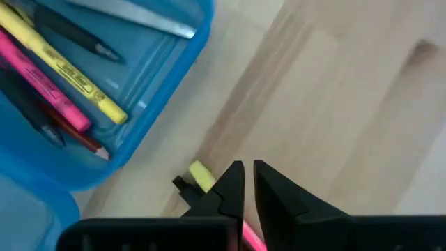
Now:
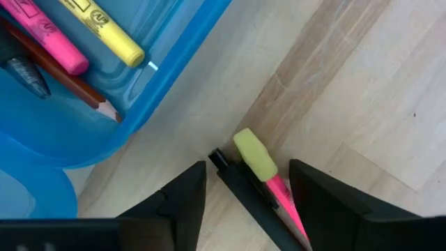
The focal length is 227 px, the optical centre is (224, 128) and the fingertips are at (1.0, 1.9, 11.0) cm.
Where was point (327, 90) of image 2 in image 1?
[249, 131]
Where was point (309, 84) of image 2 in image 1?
[238, 128]
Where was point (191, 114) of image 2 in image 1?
[162, 154]
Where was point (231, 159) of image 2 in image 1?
[188, 182]
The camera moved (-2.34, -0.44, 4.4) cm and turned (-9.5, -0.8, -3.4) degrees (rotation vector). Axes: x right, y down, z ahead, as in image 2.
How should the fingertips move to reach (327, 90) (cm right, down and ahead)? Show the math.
In image 1: (249, 131)
Lens distortion: small
Without the rotation = (249, 131) rotated by (9.5, 0.8, 3.4) degrees = (253, 95)
Disparity in x = 253 - 327 = -74 px
Pixels from centre = 253 - 224 = 29 px
Depth = (focal length · move right - pixels from centre · move ahead) / disparity = (227 · (-2.34) - 29 · 4.4) / (-74) = (-531.18 - 127.6) / (-74) = -658.78 / (-74) = 8.9 cm
Right of the camera = (x - centre x) · depth / focal length = (327 - 224) · 8.9 / 227 = 4.0 cm
Down from the camera = (y - centre y) · depth / focal length = (90 - 128) · 8.9 / 227 = -1.5 cm
From the fingertips = (right, down, depth) - fingertips = (4.0, -1.5, 8.9) - (1.0, 1.9, 11.0) = (3.0, -3.4, -2.1) cm
Would the fingertips close on that exact spot? no
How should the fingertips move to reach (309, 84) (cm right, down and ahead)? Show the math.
In image 1: (238, 128)
Lens distortion: small
Without the rotation = (238, 128) rotated by (9.5, 0.8, 3.4) degrees = (243, 91)
Disparity in x = 243 - 309 = -66 px
Pixels from centre = 243 - 224 = 19 px
Depth = (focal length · move right - pixels from centre · move ahead) / disparity = (227 · (-2.34) - 19 · 4.4) / (-66) = (-531.18 - 83.6) / (-66) = -614.78 / (-66) = 9.3 cm
Right of the camera = (x - centre x) · depth / focal length = (309 - 224) · 9.3 / 227 = 3.5 cm
Down from the camera = (y - centre y) · depth / focal length = (84 - 128) · 9.3 / 227 = -1.8 cm
From the fingertips = (right, down, depth) - fingertips = (3.5, -1.8, 9.3) - (1.0, 1.9, 11.0) = (2.5, -3.7, -1.7) cm
Would the fingertips close on that exact spot? no
